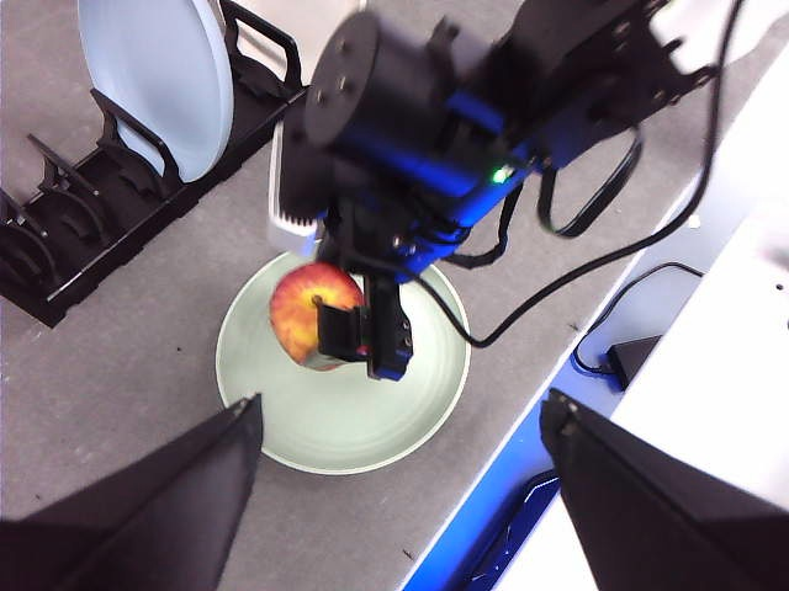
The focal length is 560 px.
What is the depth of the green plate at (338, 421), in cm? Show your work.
True size ≈ 19.2 cm
Opposite edges: (218, 342), (455, 402)
Size in pixels = √((455 - 218)² + (402 - 342)²) = 244 px
Depth = focal length × true size / size in pixels = 560 × 19.2 / 244 = 44.1 cm
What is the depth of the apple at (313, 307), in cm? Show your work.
True size ≈ 5.8 cm
Opposite edges: (293, 358), (331, 265)
Size in pixels = √((331 - 293)² + (358 - 265)²) = 100 px
Depth = focal length × true size / size in pixels = 560 × 5.8 / 100 = 32.5 cm
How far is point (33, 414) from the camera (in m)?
0.452
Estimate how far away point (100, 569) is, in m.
0.072
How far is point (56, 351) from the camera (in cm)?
47.5
